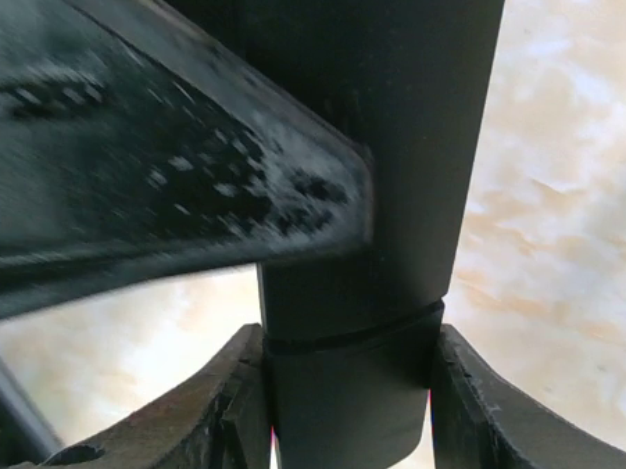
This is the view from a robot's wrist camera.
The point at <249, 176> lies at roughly 7.6 centimetres from the camera.
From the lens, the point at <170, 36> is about 6.8 centimetres away.
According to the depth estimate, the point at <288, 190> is 7.8 centimetres from the camera.
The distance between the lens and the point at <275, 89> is 7.7 centimetres.
